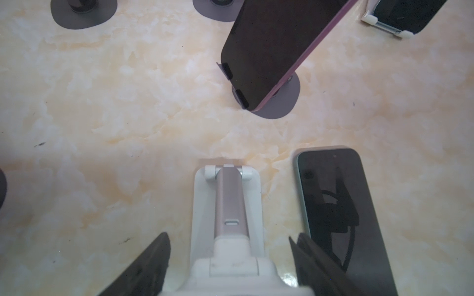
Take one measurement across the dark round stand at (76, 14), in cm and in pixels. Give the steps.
Real size ~ 7.7 cm
Edge pixels: (52, 14), (113, 14)
Size in pixels = 113 - 52 = 61 px
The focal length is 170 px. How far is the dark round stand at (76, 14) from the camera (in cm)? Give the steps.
Depth = focal length * real size / size in pixels = 170 * 7.7 / 61 = 21.5 cm
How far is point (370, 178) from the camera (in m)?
0.183
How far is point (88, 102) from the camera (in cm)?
18.7
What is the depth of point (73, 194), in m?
0.159
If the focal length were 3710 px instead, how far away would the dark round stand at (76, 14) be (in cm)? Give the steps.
Depth = focal length * real size / size in pixels = 3710 * 7.7 / 61 = 468.3 cm
